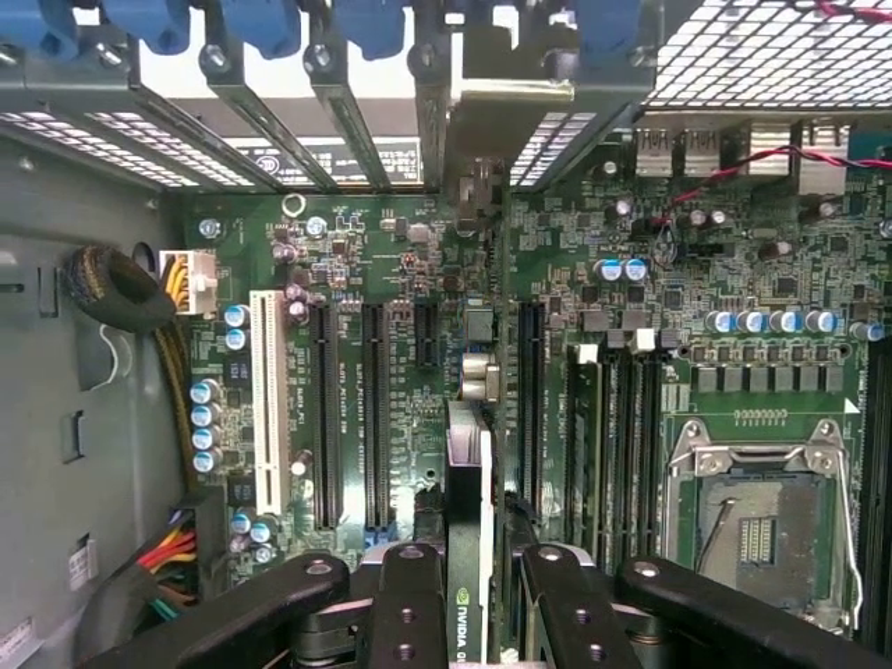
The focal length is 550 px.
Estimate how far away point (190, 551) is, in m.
0.198
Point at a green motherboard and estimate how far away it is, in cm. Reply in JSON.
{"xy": [697, 293], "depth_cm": 21.9}
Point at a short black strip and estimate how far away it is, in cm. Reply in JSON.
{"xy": [425, 336], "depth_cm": 21.4}
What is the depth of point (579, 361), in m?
0.202
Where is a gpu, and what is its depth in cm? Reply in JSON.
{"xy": [470, 530], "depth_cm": 12.4}
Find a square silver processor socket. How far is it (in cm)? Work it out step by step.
Position in the image: (760, 523)
Edge pixels: (666, 521), (852, 521)
Size in pixels = 852 - 666 = 186 px
Physical size ~ 7.5 cm
Depth = focal length * physical size / size in pixels = 550 * 7.5 / 186 = 22.2 cm
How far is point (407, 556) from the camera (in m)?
0.107
